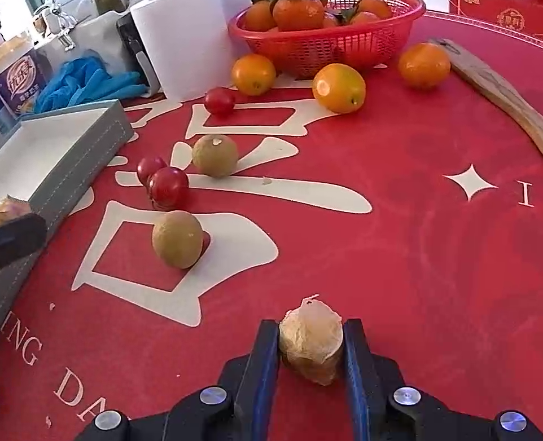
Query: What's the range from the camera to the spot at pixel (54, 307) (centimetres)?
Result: 17.5 cm
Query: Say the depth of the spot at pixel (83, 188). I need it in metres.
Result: 0.242 m
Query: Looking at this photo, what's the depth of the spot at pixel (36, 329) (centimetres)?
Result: 16.8 cm
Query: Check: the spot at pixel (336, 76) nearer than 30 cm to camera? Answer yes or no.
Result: Yes
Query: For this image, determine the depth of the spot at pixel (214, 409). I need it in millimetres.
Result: 72 mm
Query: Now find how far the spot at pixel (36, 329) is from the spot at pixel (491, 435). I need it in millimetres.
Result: 224 mm
